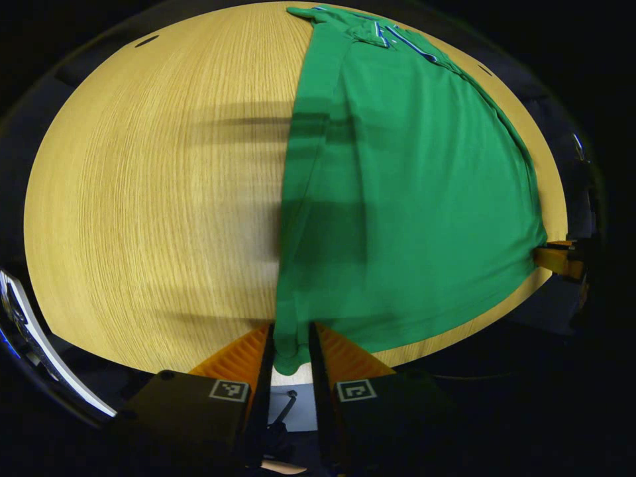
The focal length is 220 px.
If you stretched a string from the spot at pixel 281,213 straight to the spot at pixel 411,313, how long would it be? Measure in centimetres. 14.0 cm.
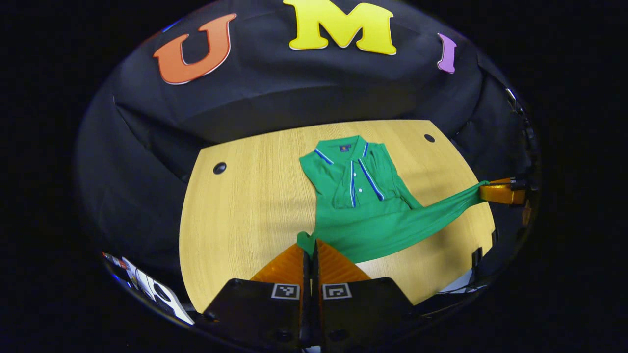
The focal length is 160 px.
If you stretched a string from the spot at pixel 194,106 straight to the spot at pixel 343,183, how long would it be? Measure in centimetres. 57.8 cm.
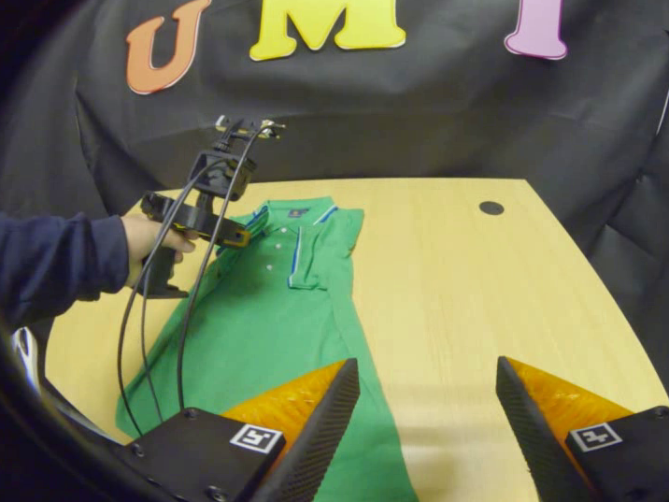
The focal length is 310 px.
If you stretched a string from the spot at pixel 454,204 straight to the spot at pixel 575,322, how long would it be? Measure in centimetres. 37.7 cm.
